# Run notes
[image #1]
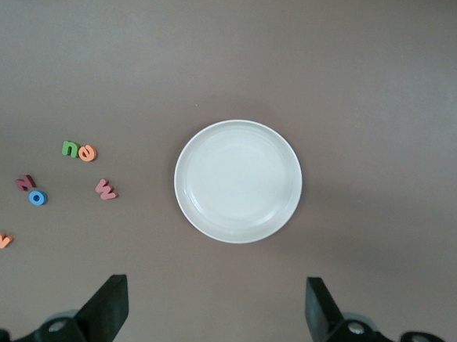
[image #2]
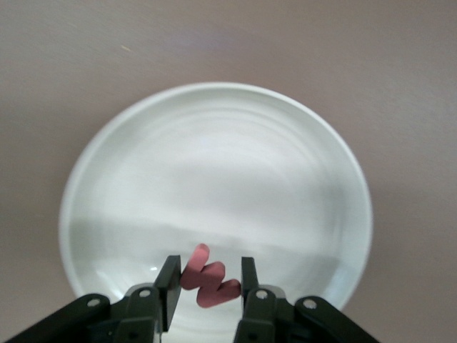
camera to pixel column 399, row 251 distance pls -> 21.7 cm
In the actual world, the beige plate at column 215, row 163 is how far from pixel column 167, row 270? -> 7.6 cm
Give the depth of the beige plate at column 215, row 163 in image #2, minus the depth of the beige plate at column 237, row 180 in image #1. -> -30.4 cm
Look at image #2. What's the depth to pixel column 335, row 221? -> 19.4 cm
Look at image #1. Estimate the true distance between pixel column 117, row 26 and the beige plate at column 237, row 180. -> 29.8 cm
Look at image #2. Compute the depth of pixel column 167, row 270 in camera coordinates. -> 14.0 cm
